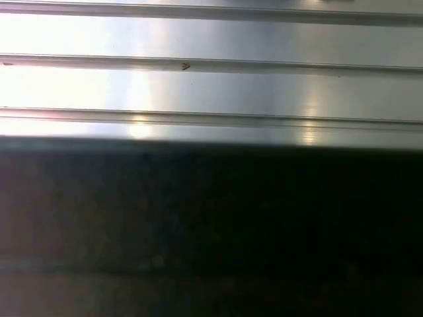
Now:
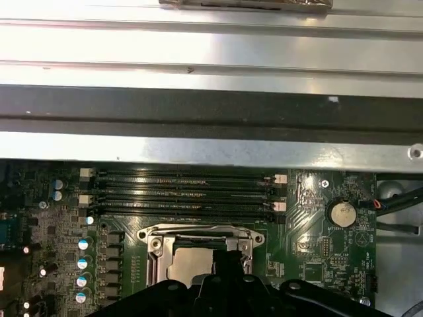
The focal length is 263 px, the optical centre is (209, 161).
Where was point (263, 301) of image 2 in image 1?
on the gripper
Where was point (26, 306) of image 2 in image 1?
out of view
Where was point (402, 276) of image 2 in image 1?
out of view
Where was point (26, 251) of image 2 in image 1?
out of view
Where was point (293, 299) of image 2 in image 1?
on the gripper
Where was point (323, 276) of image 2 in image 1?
out of view
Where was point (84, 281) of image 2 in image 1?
out of view
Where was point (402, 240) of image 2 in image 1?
out of view
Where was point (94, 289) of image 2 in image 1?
out of view
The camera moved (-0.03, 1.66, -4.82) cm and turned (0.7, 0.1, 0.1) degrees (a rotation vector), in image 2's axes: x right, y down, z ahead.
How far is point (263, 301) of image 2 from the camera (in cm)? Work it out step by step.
Match in image 1: it moves with the camera, so can't triangulate
Estimated depth ≈ 9.3 cm
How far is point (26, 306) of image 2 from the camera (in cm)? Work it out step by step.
Match in image 1: out of view, so can't triangulate
Estimated depth ≈ 19.8 cm
